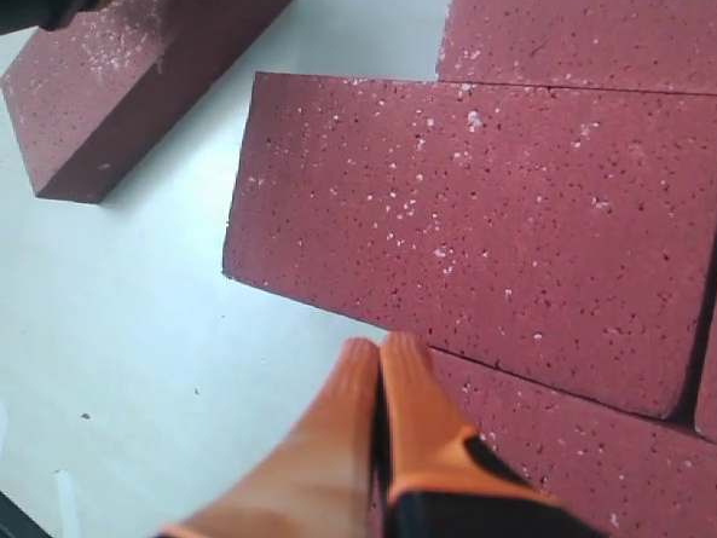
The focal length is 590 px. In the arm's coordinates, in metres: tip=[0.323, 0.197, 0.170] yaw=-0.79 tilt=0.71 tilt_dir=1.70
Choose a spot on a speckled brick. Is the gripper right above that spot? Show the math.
Speckled brick: pixel (527, 229)
Going straight down, the gripper lands at: (571, 323)
Gap right in the image ≈ -0.017 m
Gap up in the image ≈ 0.037 m
Image right, in the arm's axes = (cos(yaw), sin(yaw)) = (cos(-0.79), sin(-0.79)) = (0.704, -0.710)
Image up, in the arm's axes = (-sin(yaw), cos(yaw)) = (0.710, 0.704)
Move = gap right × image right + gap up × image up = -0.017 × (0.704, -0.710) + 0.037 × (0.710, 0.704) = (0.014, 0.038) m
Goal = tip + move = (0.323, 0.197) + (0.014, 0.038) = (0.337, 0.235) m
Distance to move = √(0.014² + 0.038²) = 0.040 m
Lined up (within 0.02 m)? 0.040 ≥ 0.02, so no
